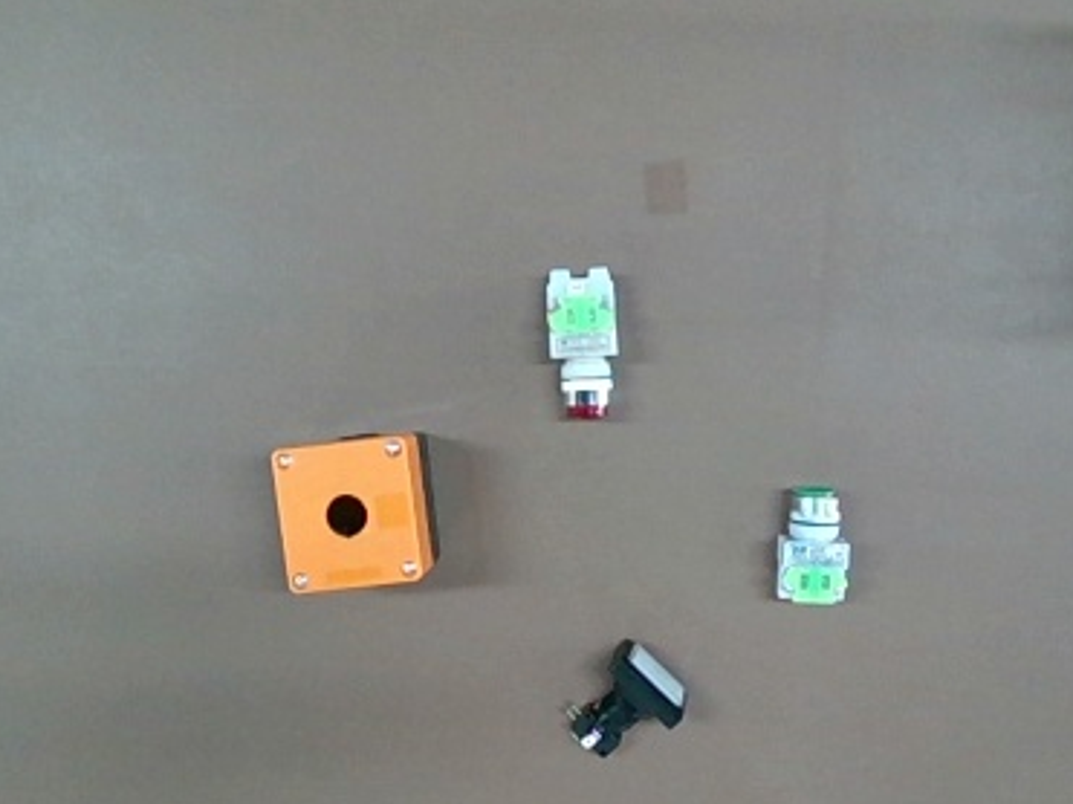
### Can I get the width of the orange box? Tell me briefly.
Side to side, the width of the orange box is about 78 millimetres.

### How far off is the orange box from whoever took this picture? Tell me briefly.
From the viewpoint of this photo, the orange box is 594 millimetres away.

